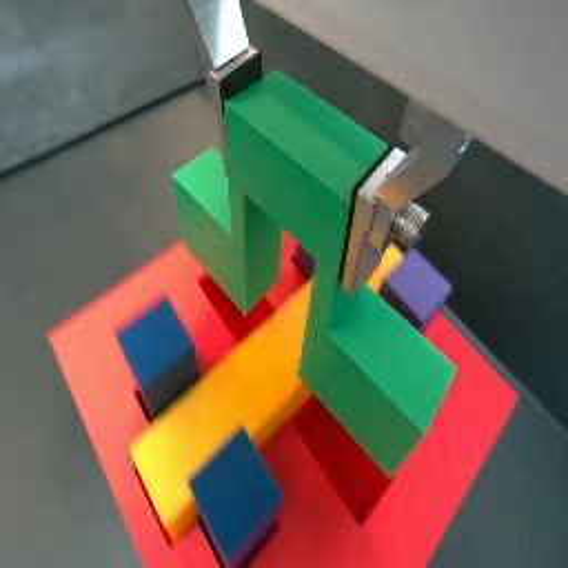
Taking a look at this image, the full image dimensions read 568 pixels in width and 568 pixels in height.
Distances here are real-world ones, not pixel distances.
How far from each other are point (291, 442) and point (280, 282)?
0.301 feet

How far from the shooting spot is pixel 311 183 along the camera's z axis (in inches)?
4.55

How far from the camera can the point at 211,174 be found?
19.3 cm

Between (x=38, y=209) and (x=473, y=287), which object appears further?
(x=38, y=209)

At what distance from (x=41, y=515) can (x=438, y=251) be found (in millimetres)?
355

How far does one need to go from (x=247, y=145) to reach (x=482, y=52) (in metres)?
0.09

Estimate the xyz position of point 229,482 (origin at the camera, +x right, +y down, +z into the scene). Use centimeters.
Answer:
(-2.1, 6.4, 14.7)

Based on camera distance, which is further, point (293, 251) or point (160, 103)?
point (160, 103)

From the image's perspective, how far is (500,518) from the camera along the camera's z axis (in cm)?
25.3

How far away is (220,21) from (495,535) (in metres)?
0.30

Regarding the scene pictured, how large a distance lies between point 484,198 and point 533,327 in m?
0.09

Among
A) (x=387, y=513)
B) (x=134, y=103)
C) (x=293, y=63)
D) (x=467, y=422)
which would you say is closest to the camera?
(x=387, y=513)

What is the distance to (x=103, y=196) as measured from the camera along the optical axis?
0.36 meters

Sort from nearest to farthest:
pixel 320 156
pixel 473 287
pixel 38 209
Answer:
pixel 320 156 → pixel 473 287 → pixel 38 209

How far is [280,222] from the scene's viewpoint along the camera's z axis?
13.8 centimetres

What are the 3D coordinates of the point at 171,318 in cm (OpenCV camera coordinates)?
(-5.5, 1.4, 18.1)

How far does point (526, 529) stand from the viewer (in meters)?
0.25

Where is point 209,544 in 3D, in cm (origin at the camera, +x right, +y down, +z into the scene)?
(-3.7, 10.7, 18.8)

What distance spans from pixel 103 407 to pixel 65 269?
0.15m

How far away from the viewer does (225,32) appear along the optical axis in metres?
0.13

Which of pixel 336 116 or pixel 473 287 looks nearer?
pixel 336 116

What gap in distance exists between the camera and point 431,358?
0.14 m

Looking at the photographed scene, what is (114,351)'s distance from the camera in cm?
22.9
